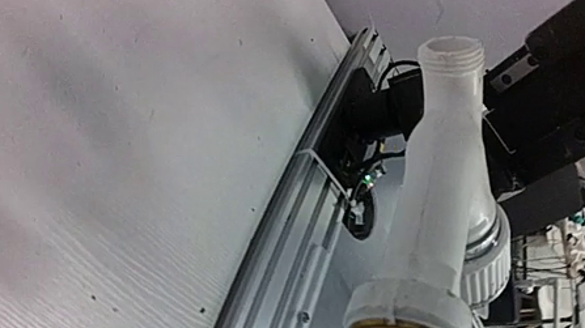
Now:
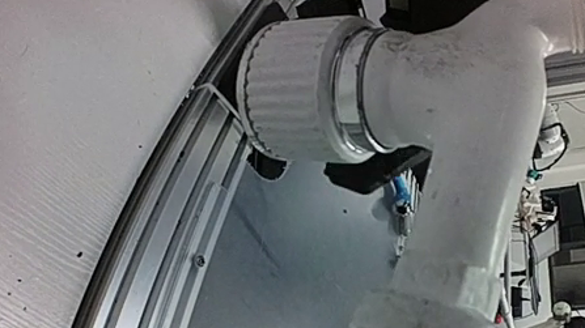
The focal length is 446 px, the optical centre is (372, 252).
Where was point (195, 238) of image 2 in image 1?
[301, 296]
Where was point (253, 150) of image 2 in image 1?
[346, 212]
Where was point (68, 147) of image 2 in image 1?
[193, 209]
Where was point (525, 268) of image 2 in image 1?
[571, 314]
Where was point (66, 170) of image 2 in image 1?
[191, 232]
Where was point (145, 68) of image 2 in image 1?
[256, 134]
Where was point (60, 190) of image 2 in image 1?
[186, 250]
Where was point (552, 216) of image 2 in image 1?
out of view
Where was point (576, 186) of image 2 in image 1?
out of view
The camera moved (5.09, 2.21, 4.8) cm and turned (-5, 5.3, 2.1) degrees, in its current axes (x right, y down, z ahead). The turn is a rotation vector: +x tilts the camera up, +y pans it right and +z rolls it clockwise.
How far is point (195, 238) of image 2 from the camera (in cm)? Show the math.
Same point in image 1: (301, 296)
Lens distortion: too large to triangulate
Depth ≈ 38.8 cm
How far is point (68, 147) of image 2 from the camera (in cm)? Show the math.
Same point in image 1: (193, 209)
Lens distortion: too large to triangulate
Depth ≈ 28.0 cm
